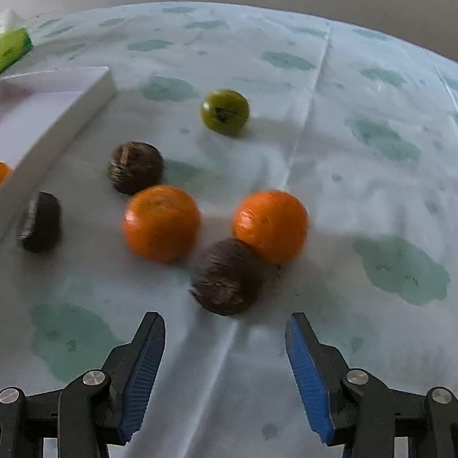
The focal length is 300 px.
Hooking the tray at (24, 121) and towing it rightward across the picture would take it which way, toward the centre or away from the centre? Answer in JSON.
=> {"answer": "toward the centre"}
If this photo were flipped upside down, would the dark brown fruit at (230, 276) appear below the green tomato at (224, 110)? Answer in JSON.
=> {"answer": "no"}
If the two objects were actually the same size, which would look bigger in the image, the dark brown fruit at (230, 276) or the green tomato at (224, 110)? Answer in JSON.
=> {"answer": "the dark brown fruit"}
